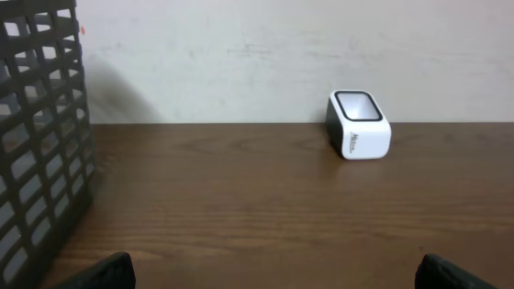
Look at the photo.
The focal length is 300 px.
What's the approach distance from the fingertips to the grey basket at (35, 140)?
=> 15.0 cm.
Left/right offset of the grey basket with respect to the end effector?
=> 19.1 cm left.
